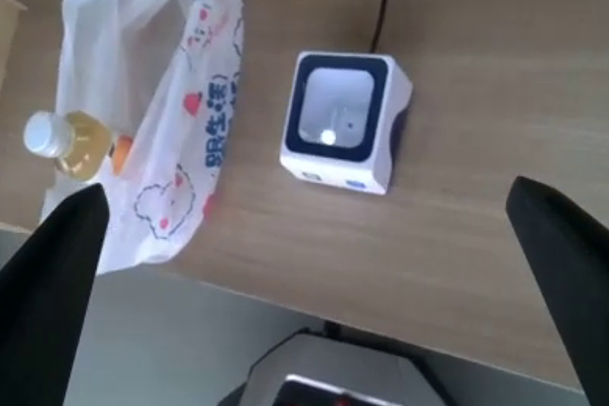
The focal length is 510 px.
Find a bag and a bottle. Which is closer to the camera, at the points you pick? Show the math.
Bag: at (150, 56), depth ≈ 61.8 cm
Bottle: at (71, 139), depth ≈ 47.0 cm
Depths: 47.0 < 61.8
Closer to the camera: bottle
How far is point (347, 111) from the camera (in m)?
0.444
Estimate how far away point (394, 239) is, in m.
0.467
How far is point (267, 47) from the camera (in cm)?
57.8
